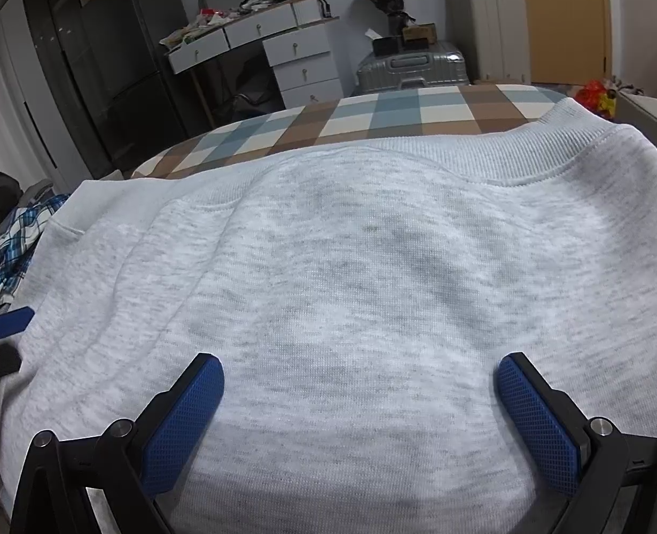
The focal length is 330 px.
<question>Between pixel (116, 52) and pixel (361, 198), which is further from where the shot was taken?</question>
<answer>pixel (116, 52)</answer>
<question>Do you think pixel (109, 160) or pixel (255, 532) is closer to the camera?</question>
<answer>pixel (255, 532)</answer>
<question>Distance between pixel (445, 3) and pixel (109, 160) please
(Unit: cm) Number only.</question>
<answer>261.8</answer>
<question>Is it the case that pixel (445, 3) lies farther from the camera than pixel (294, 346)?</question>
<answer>Yes.</answer>
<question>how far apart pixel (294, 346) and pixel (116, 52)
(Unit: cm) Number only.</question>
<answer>234.4</answer>
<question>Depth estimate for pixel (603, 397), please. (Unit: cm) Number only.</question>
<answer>6.6</answer>
